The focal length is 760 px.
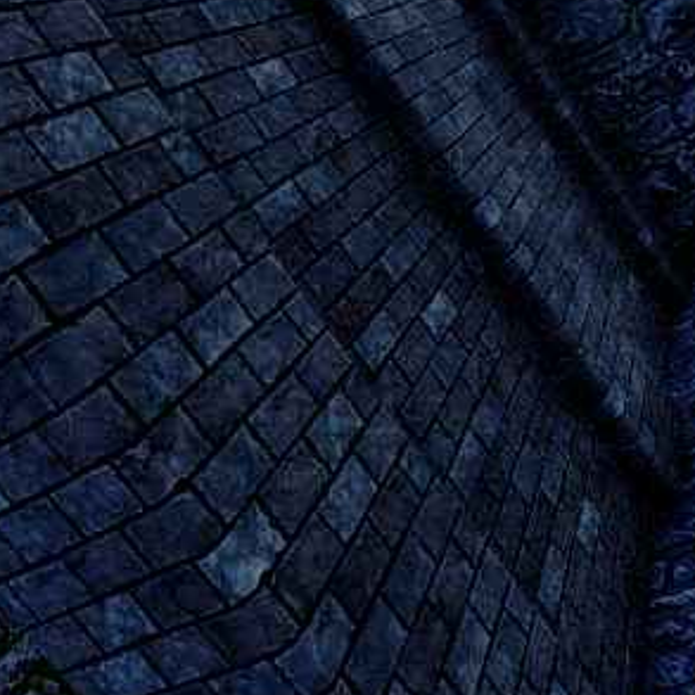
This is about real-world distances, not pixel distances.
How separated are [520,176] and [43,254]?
359 cm

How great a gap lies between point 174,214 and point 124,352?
0.56 m

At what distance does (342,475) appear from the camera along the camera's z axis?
2.87 meters

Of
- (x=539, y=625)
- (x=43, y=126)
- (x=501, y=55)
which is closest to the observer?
(x=43, y=126)

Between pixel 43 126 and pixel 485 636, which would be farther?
pixel 485 636

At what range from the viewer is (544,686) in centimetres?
325

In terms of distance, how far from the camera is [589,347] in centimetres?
486

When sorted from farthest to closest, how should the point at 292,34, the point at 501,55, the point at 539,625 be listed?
the point at 501,55, the point at 292,34, the point at 539,625

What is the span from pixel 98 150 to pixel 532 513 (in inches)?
107

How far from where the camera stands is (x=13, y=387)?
2.39 meters

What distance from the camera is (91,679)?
2969 millimetres

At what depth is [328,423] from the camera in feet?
9.54

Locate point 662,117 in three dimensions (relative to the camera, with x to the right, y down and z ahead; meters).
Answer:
(3.11, -2.24, 6.83)

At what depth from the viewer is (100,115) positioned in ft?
8.70

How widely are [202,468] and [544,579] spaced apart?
2124mm

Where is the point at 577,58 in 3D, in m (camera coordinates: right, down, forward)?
(2.26, -2.85, 6.89)

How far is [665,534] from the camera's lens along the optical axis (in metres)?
4.91

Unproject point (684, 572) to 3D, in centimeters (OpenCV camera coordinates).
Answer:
(201, 132, 455)

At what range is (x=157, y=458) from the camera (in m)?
2.38

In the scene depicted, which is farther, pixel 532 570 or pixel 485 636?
pixel 532 570

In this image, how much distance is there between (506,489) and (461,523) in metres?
0.77

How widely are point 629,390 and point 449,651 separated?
108 inches

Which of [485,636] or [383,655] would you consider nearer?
[383,655]
